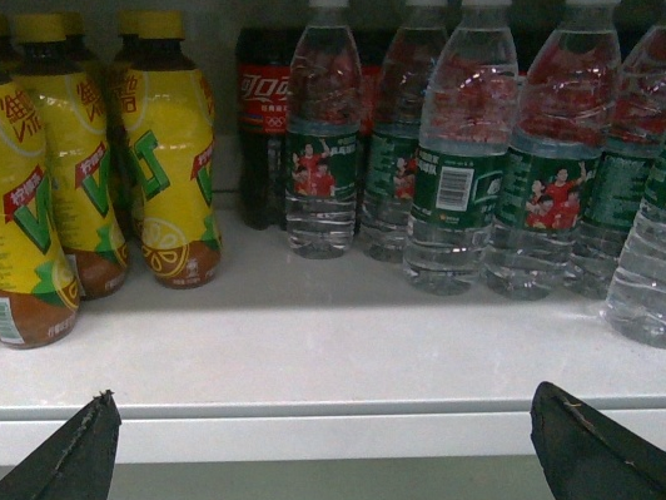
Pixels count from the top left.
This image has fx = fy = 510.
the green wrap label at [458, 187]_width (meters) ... 0.060
